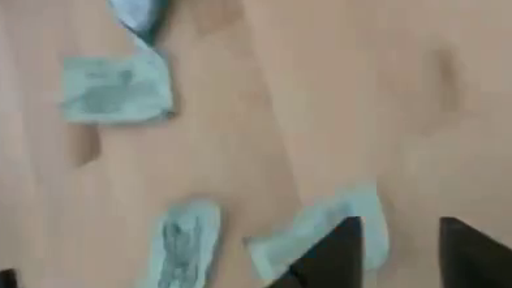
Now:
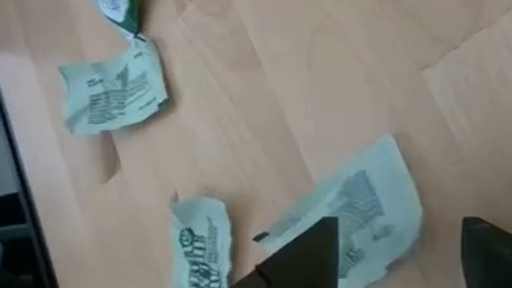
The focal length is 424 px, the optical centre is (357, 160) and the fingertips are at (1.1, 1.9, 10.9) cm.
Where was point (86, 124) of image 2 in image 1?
[78, 112]
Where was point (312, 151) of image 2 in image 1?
[305, 180]
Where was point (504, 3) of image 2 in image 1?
[469, 111]
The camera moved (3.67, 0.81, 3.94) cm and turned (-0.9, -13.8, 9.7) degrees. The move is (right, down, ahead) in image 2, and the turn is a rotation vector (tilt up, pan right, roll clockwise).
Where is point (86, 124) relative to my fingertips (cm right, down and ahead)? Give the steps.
In image 1: (78, 112)
Lens distortion: small
Without the rotation = (78, 112) rotated by (0.9, 13.8, -9.7) degrees = (202, 145)
Shift in x = 202 - 86 = 116 px
Pixels from centre = 202 - 357 = -155 px
Depth = (focal length * move right - pixels from centre * move ahead) / shift = (424 * 3.67 - (-155) * 3.94) / 116 = (1556.08 - (-610.7)) / 116 = 2166.78 / 116 = 18.7 cm
Right of the camera = (x - centre x) * depth / focal length = (86 - 357) * 18.7 / 424 = -12.0 cm
Down from the camera = (y - centre y) * depth / focal length = (124 - 160) * 18.7 / 424 = -1.6 cm
From the fingertips = (right, down, depth) - fingertips = (-12.0, -1.6, 18.7) - (1.1, 1.9, 10.9) = (-13.1, -3.5, 7.8) cm
Between the fingers? no
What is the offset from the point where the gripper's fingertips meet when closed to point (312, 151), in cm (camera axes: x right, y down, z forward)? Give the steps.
In image 1: (305, 180)
Lens distortion: small
Without the rotation = (305, 180) rotated by (0.9, 13.8, -9.7) degrees = (411, 173)
Shift in x = 411 - 312 = 99 px
Pixels from centre = 411 - 357 = 54 px
Depth = (focal length * move right - pixels from centre * move ahead) / shift = (424 * 3.67 - 54 * 3.94) / 99 = (1556.08 - 212.76) / 99 = 1343.32 / 99 = 13.6 cm
Right of the camera = (x - centre x) * depth / focal length = (312 - 357) * 13.6 / 424 = -1.4 cm
Down from the camera = (y - centre y) * depth / focal length = (151 - 160) * 13.6 / 424 = -0.3 cm
From the fingertips = (right, down, depth) - fingertips = (-1.4, -0.3, 13.6) - (1.1, 1.9, 10.9) = (-2.5, -2.2, 2.7) cm
Between the fingers? no
